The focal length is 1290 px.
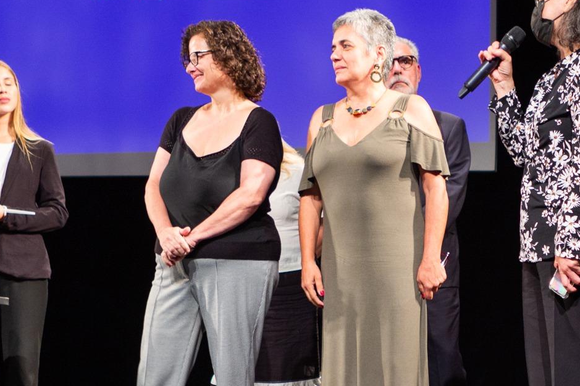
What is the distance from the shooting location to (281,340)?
4.76 metres

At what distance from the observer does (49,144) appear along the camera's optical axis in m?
4.83

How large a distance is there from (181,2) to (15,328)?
8.01 feet

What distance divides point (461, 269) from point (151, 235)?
1.67m

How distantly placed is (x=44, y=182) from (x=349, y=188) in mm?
1538

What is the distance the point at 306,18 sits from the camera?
6384 mm

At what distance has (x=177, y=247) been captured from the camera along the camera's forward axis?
3.78 meters

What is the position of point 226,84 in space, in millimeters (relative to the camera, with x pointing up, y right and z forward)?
(336, -194, 3982)

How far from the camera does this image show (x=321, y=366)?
414 centimetres

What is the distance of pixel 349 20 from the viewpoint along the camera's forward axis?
379cm

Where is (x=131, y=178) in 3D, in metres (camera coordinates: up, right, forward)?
(0.08, -0.84, 6.89)

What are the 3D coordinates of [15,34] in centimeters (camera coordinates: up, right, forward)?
(82, -142, 674)

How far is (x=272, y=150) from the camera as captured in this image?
3894 millimetres

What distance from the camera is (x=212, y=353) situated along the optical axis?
12.6 ft

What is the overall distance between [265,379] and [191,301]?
0.97 metres

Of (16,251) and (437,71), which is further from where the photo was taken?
(437,71)

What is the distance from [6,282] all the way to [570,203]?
2.21 m

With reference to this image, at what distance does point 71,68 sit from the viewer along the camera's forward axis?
6.66 m

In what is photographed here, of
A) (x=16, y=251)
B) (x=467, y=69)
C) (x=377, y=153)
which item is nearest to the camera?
(x=377, y=153)

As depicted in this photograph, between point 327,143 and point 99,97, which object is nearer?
point 327,143

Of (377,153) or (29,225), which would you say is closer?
(377,153)

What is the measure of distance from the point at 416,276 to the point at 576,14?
870mm

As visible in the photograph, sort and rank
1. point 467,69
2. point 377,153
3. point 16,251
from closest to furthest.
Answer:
point 377,153
point 16,251
point 467,69
